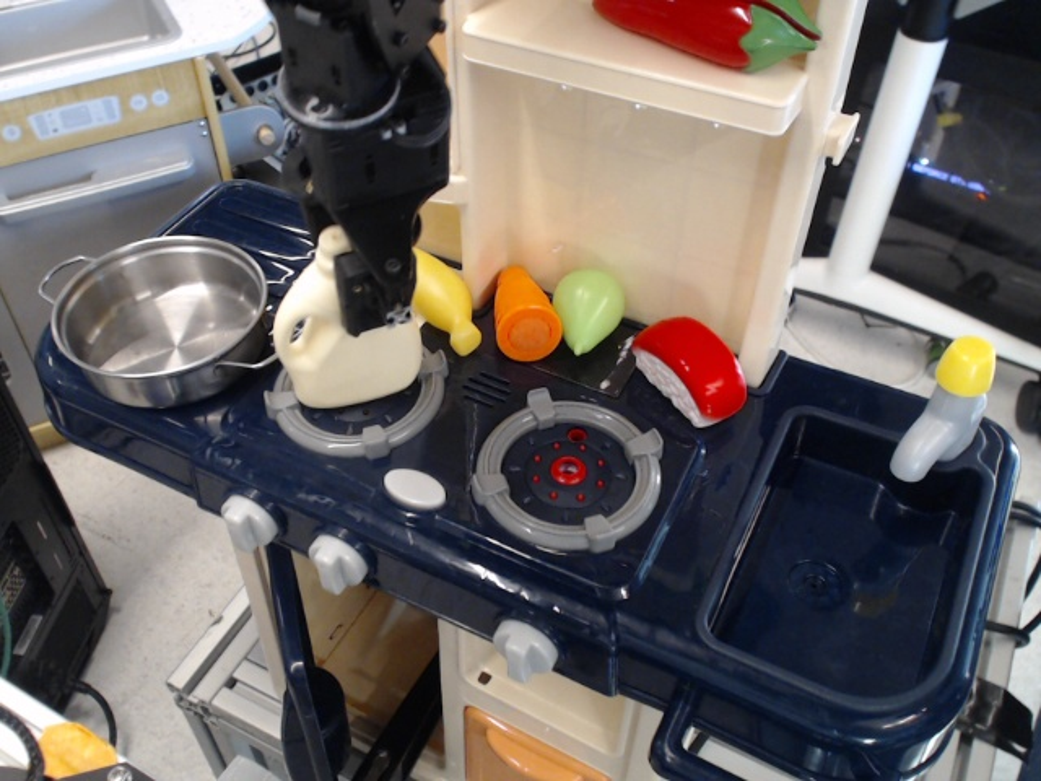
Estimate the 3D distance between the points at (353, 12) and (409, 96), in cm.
3.9
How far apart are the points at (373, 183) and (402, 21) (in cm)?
6.7
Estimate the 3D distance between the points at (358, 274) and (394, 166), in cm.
4.1
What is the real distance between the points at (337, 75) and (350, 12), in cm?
2.1
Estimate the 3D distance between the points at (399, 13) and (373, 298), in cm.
11.2
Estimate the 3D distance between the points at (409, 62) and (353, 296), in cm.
9.1
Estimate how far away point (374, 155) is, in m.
0.34
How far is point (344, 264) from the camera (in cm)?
36.4
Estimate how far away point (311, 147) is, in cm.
35.1
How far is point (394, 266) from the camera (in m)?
0.35
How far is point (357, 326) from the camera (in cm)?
39.3
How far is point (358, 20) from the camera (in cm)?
29.4
